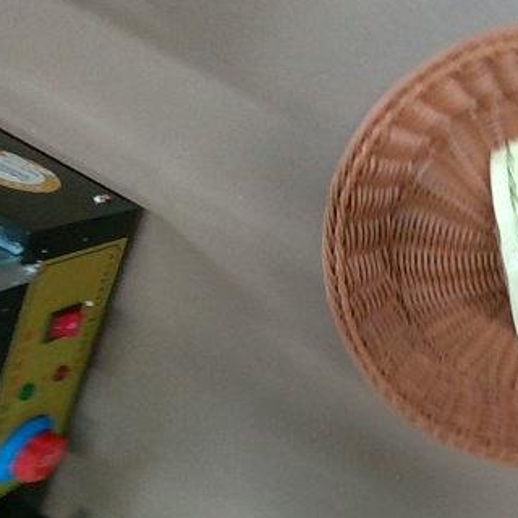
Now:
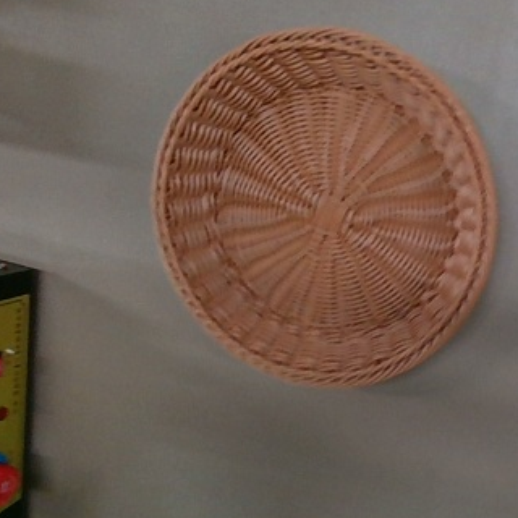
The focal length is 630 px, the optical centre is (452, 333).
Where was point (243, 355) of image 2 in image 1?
[388, 395]
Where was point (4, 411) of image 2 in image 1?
[64, 371]
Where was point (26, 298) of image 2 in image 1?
[123, 242]
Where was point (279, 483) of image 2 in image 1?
out of view
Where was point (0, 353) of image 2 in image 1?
[80, 306]
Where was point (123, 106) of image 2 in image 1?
[314, 39]
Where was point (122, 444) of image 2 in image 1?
[188, 430]
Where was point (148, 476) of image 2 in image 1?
[208, 473]
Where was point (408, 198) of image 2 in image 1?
out of view
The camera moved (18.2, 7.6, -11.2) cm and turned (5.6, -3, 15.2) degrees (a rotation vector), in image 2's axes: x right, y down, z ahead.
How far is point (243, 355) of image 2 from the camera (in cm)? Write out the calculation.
In image 1: (388, 395)
Lens distortion: small
Corrected for the turn = (388, 395) rotated by (-5.6, 3, -15.2) degrees = (447, 467)
Disparity in x = 447 - 243 = 204 px
Pixels from centre = 447 - 452 = -5 px
Depth = (focal length × move right - pixels from centre × move ahead) / disparity = (630 × 18.2 - (-5) × (-11.2)) / 204 = (11466 - 56) / 204 = 11410 / 204 = 55.9 cm
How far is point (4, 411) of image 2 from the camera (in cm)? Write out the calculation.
In image 1: (64, 371)
Lens distortion: too large to triangulate
Depth ≈ 60.3 cm
